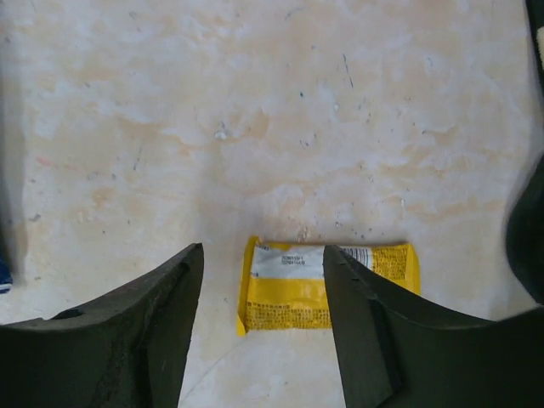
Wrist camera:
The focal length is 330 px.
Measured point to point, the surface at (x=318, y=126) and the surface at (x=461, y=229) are 5.3 inches apart.
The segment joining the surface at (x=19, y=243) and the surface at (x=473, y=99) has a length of 13.1 inches.
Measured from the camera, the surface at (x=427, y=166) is 9.7 inches away.
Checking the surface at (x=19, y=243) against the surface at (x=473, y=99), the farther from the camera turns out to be the surface at (x=473, y=99).
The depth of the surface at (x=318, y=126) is 9.2 inches.
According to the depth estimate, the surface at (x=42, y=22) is 8.1 inches from the camera.
